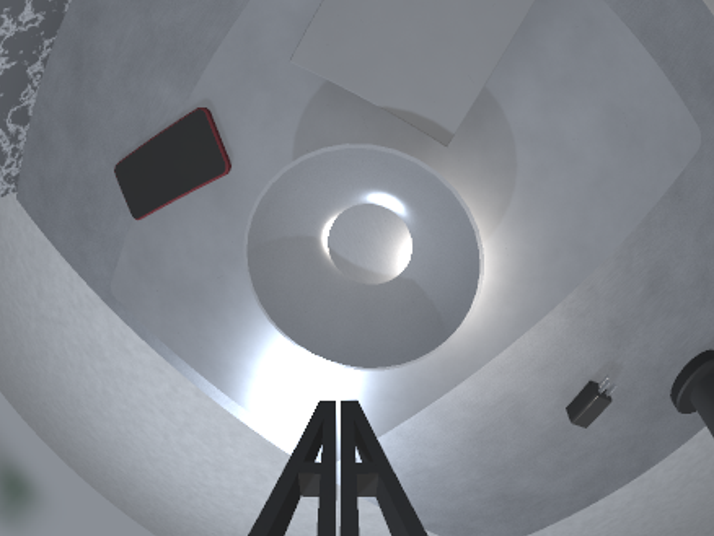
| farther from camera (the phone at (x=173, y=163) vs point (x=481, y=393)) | point (x=481, y=393) |
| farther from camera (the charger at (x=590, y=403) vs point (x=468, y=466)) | point (x=468, y=466) |
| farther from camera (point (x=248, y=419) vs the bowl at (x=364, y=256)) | point (x=248, y=419) |
